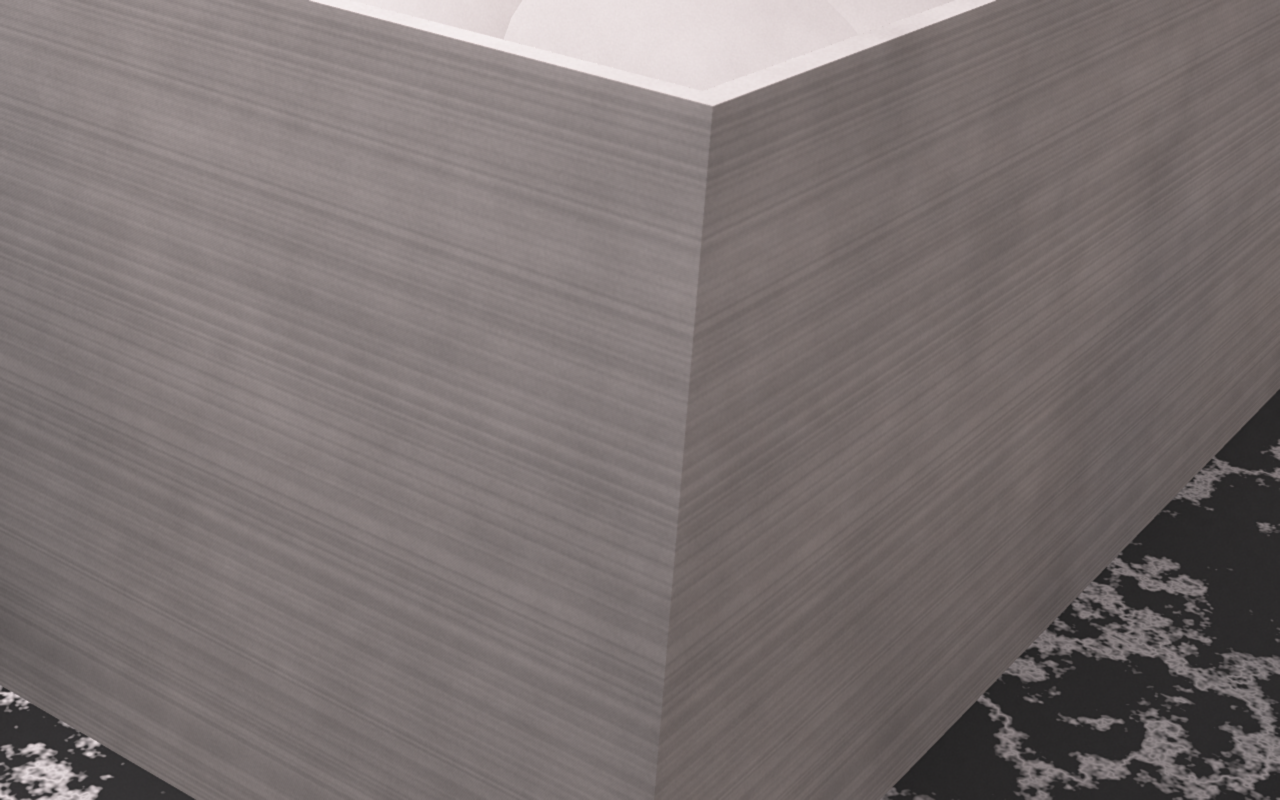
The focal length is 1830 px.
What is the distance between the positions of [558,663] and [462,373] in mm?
64

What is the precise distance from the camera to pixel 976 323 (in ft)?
1.475

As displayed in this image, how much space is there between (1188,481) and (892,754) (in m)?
0.238

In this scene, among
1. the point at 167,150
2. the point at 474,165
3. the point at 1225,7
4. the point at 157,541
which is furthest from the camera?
the point at 1225,7

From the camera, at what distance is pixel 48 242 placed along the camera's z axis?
43.7 centimetres

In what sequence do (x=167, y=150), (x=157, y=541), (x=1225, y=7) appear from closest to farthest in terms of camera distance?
(x=167, y=150) → (x=157, y=541) → (x=1225, y=7)

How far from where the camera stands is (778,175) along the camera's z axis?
1.121 feet

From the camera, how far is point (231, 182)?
392 millimetres

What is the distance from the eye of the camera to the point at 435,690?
0.408 m

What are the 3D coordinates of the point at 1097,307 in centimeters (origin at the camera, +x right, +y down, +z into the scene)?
(13.2, -2.7, 52.5)

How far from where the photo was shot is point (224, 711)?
1.506 ft

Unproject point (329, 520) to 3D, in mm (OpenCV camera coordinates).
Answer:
(-70, 27, 410)

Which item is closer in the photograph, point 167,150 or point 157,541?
point 167,150

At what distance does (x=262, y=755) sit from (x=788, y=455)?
0.164 meters

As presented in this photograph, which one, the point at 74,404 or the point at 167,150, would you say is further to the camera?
the point at 74,404

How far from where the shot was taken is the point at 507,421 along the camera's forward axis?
0.368m

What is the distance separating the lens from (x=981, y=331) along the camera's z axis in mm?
454

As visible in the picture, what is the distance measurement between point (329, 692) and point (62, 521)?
95 mm

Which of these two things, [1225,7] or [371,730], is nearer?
[371,730]

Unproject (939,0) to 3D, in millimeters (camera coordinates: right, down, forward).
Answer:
(104, -138, 632)

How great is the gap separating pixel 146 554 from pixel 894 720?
0.200 m

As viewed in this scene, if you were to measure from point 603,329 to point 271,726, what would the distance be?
0.535 feet

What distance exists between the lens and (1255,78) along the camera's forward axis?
0.590 m
